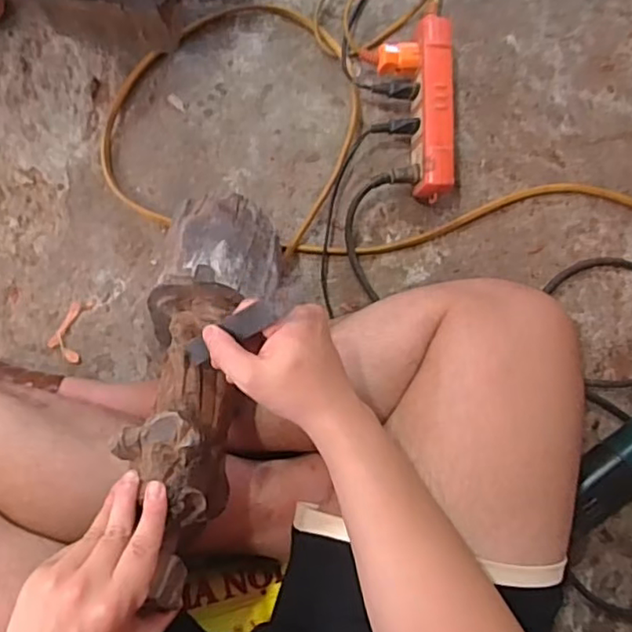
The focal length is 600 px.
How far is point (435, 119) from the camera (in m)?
0.663
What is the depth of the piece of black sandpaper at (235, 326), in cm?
44.4
